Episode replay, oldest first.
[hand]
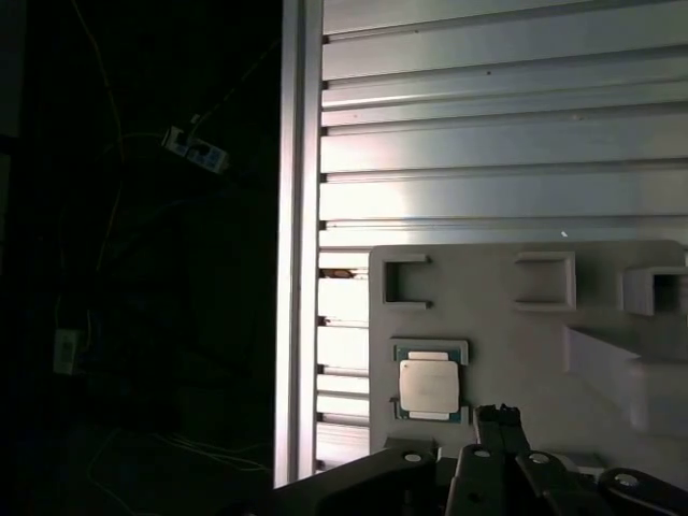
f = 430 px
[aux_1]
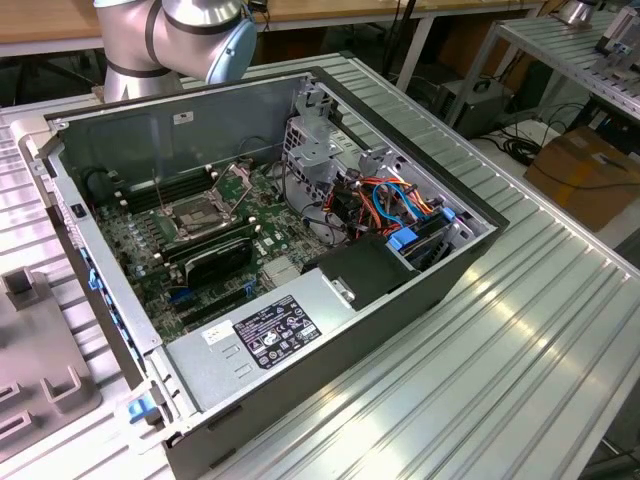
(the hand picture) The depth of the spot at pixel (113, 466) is 1284 mm.
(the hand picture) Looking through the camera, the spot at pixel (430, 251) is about 321 mm away.
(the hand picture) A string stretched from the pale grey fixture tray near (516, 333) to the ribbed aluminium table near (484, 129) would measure 153 mm.
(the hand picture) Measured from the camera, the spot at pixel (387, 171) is 337 mm away.
